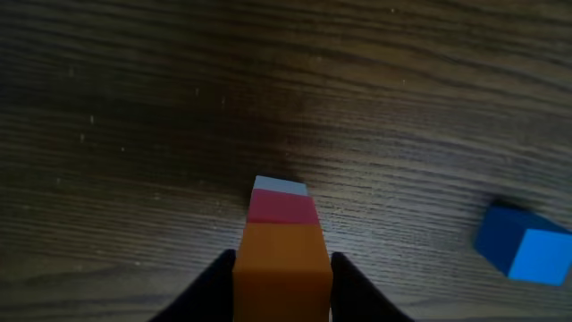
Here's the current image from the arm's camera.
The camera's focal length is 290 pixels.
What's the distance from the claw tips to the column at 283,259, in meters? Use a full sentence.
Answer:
The gap between the jaw tips and the column at 283,259 is about 0.016 meters.
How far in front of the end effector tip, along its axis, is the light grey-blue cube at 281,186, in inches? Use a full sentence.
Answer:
Only counting the approach direction, the light grey-blue cube at 281,186 is forward of the fingertip plane by 1.9 inches.
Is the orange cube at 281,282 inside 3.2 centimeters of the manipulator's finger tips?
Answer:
yes
